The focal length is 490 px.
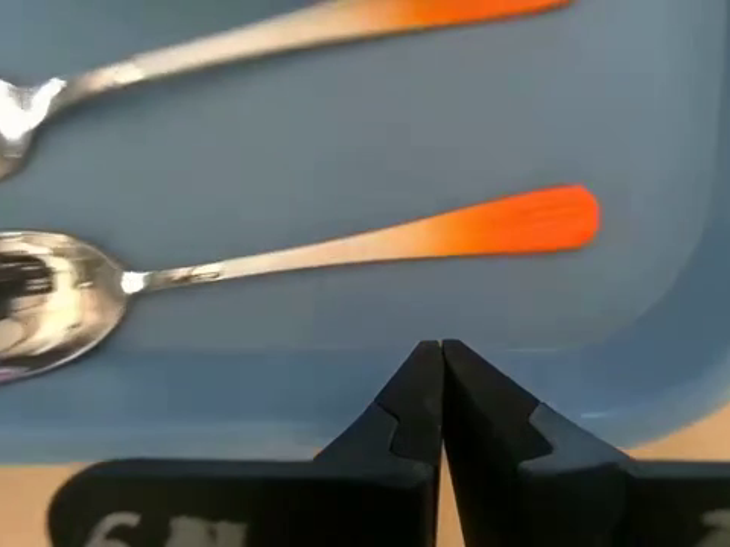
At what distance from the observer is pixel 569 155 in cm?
12.8

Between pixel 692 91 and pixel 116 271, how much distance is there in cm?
15.8

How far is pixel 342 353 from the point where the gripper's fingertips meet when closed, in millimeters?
31

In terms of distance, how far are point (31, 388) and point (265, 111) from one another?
88 mm

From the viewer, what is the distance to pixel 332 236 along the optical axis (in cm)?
12.7

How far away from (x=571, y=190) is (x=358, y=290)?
0.062m

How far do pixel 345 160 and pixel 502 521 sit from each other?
91mm

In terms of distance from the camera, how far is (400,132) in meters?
0.125

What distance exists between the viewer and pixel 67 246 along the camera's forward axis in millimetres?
120

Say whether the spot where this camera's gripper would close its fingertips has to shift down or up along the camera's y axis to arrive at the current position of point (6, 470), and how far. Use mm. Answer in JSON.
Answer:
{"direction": "down", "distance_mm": 28}

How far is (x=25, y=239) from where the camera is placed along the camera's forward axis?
0.391 feet

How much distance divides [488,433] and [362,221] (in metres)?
0.073

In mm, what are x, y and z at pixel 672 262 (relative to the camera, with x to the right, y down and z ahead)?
(87, -3, 134)

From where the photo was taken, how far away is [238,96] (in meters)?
0.123

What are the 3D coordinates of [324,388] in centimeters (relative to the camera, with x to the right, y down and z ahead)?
(-1.0, 2.9, 12.5)

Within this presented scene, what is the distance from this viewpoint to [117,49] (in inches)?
4.71

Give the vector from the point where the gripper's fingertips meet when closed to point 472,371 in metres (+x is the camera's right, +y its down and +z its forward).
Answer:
(0.003, -0.003, -0.022)

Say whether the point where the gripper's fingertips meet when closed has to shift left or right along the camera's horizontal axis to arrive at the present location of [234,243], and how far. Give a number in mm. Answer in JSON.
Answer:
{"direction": "left", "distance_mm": 49}

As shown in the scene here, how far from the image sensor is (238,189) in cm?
12.5

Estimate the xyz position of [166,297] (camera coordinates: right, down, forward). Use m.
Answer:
(-0.050, 0.006, 0.127)

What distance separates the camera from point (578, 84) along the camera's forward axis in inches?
4.97

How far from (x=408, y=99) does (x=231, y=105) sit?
4.4cm
